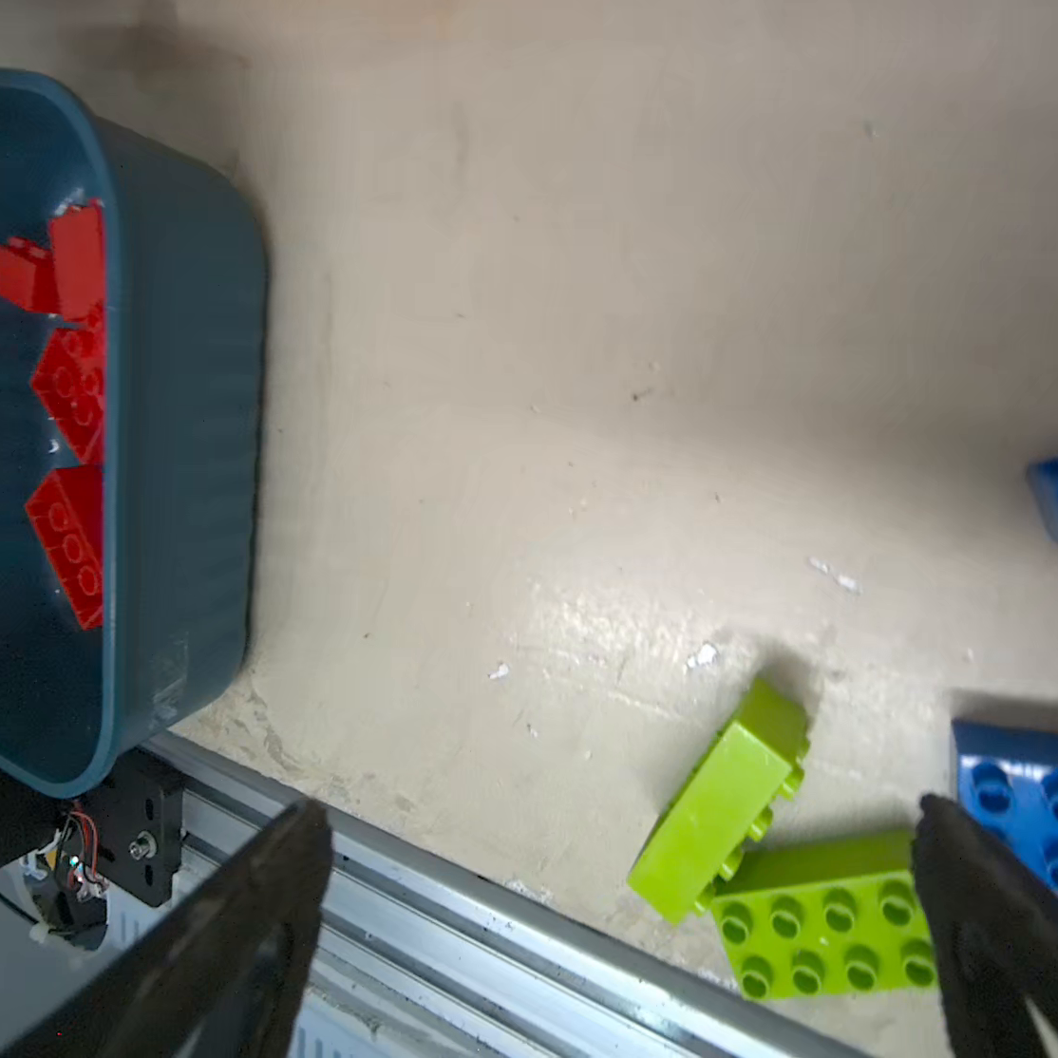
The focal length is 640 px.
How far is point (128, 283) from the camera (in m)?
0.21
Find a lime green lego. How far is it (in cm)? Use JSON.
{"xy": [750, 766], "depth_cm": 18.0}
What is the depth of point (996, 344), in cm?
17.2
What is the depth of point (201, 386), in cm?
23.9
